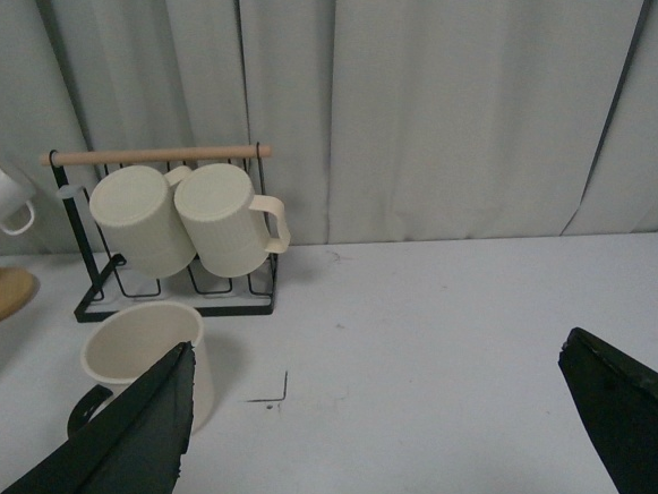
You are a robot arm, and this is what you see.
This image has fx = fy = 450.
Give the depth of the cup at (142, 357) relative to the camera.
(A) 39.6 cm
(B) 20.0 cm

A

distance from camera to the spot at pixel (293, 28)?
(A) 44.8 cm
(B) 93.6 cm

A

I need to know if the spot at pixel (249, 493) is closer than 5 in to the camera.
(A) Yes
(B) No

B

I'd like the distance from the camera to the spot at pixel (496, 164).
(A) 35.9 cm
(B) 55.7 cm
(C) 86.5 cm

B

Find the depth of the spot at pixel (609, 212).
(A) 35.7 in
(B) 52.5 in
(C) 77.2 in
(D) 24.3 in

D

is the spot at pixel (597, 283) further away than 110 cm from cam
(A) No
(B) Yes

A

